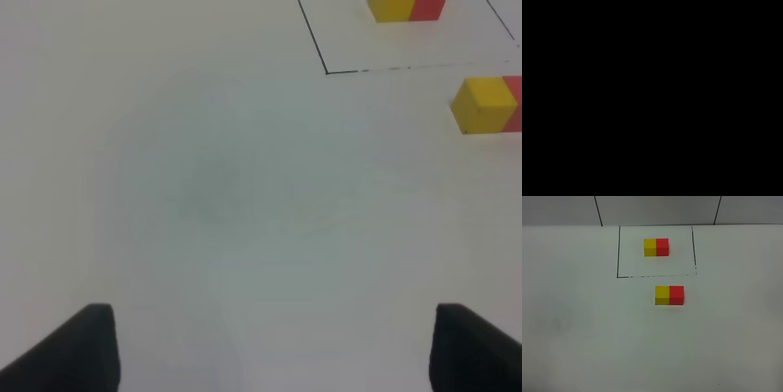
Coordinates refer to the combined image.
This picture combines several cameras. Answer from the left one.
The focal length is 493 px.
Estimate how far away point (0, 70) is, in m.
0.48
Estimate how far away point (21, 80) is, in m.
0.48
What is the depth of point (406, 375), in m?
0.33
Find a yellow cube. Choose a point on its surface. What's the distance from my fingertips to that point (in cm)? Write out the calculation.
Where the fingertips would meet: pixel (278, 319), depth ≈ 12.4 cm
Yellow cube: pixel (486, 105), depth ≈ 44.4 cm
Forward = object depth − fingertip depth = 44.4 − 12.4 = 32.0 cm
Right of the fingertips ≈ 19.3 cm
Down from the fingertips ≈ -11.3 cm
Straight-line distance = √(forward² + right² + down²) = √(32.0² + 19.3² + (-11.3)²) = 39.0 cm
